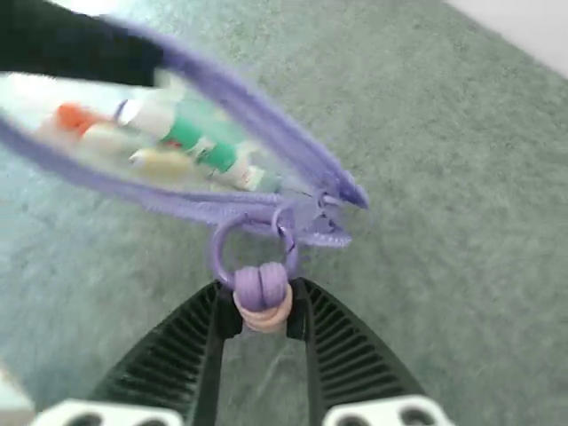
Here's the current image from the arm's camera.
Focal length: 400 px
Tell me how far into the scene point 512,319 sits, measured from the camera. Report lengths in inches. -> about 11.2 in
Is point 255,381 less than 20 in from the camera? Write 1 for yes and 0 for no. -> 1
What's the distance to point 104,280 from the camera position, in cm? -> about 28.2 cm
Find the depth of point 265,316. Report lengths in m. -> about 0.115 m
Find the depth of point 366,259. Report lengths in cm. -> about 29.7 cm
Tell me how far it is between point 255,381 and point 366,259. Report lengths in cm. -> about 11.5 cm
